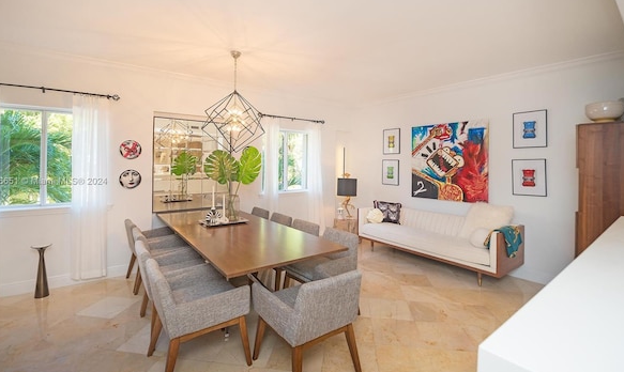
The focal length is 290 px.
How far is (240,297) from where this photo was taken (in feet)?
6.35

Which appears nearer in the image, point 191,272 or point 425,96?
point 191,272

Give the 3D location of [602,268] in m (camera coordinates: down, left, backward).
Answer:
(0.35, -1.21, -1.22)

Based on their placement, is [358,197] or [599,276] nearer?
[599,276]

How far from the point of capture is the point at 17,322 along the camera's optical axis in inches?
101

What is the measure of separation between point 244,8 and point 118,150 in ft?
8.23

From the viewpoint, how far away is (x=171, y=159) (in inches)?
157

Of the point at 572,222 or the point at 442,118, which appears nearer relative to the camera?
the point at 572,222

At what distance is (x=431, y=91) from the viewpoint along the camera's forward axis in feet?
14.9

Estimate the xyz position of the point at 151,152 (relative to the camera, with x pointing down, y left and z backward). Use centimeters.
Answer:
(-45, 212, -383)

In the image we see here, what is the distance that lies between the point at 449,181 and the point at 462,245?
3.79 feet

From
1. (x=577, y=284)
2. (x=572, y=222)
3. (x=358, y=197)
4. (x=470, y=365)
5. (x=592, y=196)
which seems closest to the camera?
(x=577, y=284)

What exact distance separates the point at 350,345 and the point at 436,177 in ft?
10.9

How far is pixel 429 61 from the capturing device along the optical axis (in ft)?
10.9

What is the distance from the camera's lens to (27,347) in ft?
7.27

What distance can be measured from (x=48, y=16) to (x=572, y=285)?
3.87 metres

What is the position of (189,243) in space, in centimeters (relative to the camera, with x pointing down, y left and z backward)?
(47, 100, -240)

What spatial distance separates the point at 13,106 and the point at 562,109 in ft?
20.2

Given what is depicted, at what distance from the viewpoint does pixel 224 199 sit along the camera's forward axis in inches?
127

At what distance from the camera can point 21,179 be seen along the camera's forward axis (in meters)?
3.18

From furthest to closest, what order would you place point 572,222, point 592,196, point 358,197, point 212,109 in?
point 358,197 → point 212,109 → point 572,222 → point 592,196

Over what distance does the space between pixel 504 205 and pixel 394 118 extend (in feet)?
7.37

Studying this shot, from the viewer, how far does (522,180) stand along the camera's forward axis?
12.2 ft
